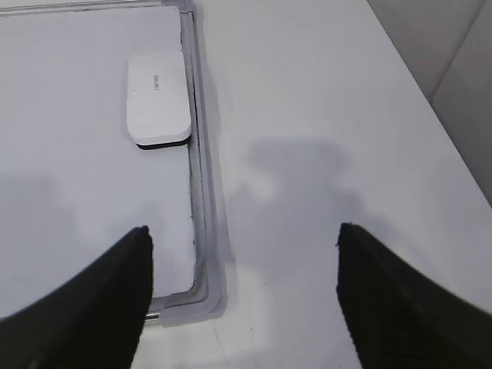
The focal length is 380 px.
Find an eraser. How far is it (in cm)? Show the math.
Location: (157, 96)
Edges: (127, 102), (187, 95)
Apparent size = √((187 − 127)² + (102 − 95)²) = 60 px
Real size ≈ 6.0 cm
Depth = focal length × real size / apparent size = 380 × 6.0 / 60 = 38.0 cm
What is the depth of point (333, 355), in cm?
28.3
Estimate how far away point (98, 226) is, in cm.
33.4
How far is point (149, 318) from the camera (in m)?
0.281
